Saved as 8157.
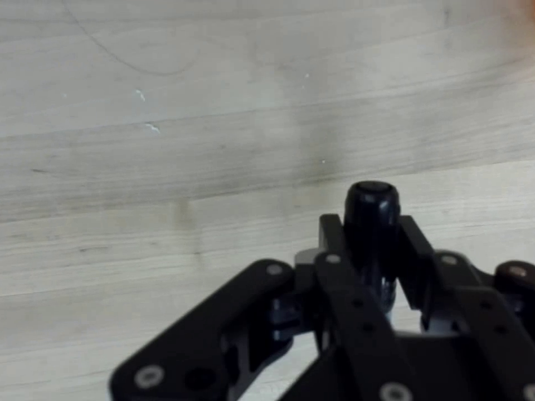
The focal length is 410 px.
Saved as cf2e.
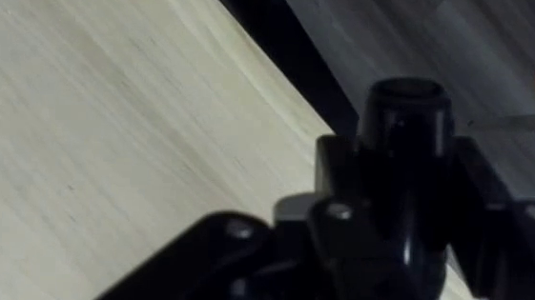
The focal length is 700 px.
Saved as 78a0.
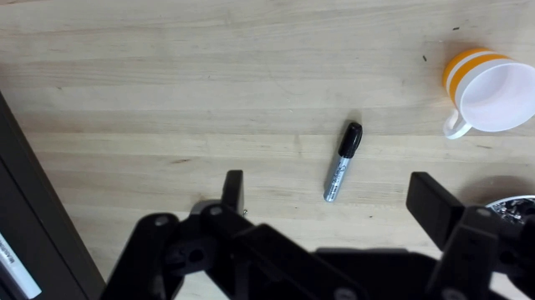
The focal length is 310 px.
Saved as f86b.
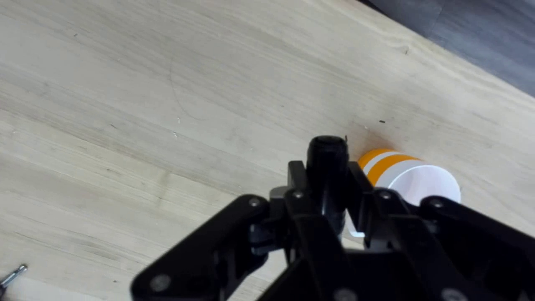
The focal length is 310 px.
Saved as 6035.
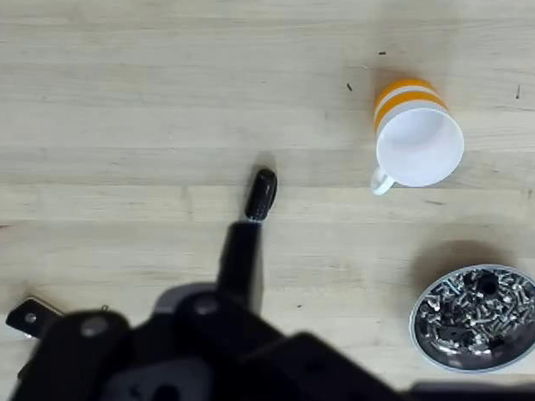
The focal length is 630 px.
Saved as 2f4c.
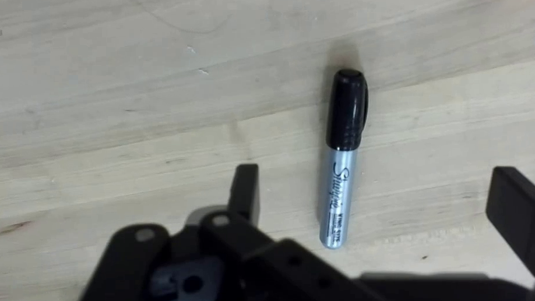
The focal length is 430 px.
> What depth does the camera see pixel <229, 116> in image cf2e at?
Around 37.6 cm
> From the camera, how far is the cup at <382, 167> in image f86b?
Around 29.4 cm
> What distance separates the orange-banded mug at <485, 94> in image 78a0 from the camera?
Around 31.8 cm
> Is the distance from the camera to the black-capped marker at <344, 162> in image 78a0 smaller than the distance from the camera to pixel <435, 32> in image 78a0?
No
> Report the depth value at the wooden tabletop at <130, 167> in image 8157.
Around 21.2 cm
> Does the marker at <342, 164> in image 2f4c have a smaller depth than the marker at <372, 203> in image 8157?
No
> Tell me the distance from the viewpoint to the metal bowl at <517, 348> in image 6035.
Around 68.2 cm
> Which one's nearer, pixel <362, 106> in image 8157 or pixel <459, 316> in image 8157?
Pixel <459, 316> in image 8157
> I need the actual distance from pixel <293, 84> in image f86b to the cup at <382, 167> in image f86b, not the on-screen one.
Around 12.0 cm
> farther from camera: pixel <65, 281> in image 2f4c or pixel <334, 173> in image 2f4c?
Pixel <65, 281> in image 2f4c
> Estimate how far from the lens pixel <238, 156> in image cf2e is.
Around 37.8 cm
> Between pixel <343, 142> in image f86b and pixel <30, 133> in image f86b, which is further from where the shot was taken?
Pixel <30, 133> in image f86b
